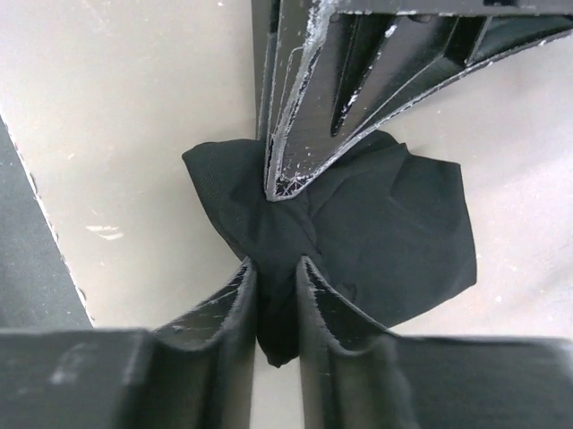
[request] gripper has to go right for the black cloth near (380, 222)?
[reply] Yes.
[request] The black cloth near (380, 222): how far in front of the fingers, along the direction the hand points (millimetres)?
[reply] Around 25 mm forward.
